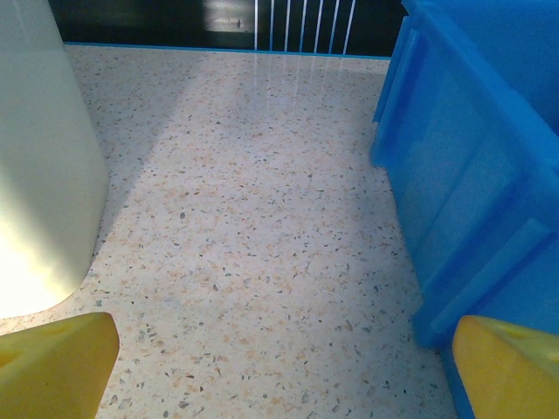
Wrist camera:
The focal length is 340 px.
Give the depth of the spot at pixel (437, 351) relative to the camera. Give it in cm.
approximately 17 cm

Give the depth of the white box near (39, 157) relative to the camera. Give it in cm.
approximately 15 cm

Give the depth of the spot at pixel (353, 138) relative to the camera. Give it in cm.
approximately 29 cm

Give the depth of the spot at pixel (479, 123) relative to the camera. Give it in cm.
approximately 13 cm

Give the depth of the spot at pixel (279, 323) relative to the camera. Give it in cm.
approximately 18 cm

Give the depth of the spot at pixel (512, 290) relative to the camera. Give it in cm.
approximately 12 cm

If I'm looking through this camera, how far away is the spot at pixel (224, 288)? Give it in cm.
approximately 19 cm

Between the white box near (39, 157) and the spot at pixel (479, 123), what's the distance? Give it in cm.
approximately 19 cm

